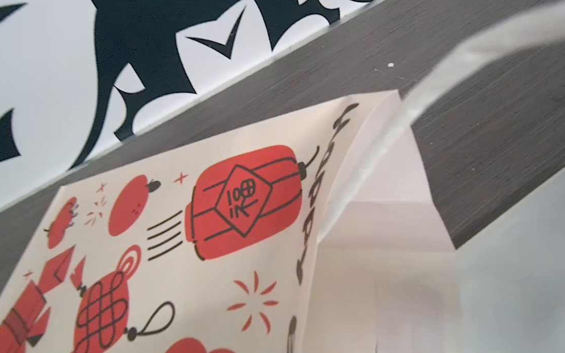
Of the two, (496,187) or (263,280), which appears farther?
(496,187)

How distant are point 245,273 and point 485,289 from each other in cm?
22.2

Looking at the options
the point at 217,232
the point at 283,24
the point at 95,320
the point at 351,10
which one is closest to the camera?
the point at 217,232

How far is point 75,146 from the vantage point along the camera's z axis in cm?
44.3

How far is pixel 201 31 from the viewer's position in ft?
1.417

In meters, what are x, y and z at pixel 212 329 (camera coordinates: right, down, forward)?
(-0.029, 0.061, 0.145)

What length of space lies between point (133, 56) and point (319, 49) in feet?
0.769

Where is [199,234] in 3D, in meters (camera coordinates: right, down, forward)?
(-0.042, 0.028, 0.176)

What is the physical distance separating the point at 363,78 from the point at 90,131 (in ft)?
1.146

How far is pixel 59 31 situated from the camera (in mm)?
360

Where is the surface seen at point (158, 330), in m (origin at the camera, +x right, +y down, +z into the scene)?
(-0.059, 0.069, 0.162)

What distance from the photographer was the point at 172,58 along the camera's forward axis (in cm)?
43.5

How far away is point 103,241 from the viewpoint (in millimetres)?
224

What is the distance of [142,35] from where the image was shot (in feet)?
1.320

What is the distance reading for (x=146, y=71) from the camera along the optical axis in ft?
1.407

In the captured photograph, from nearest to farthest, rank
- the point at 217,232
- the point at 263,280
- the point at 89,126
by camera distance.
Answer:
the point at 263,280 → the point at 217,232 → the point at 89,126

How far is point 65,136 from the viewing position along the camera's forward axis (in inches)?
16.88

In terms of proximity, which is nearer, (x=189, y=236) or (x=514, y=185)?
(x=189, y=236)

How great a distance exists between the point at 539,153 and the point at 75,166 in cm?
53.8

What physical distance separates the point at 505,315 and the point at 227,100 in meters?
0.359

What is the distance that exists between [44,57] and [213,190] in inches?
12.11

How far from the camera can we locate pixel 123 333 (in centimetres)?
17.3

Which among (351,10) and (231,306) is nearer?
(231,306)
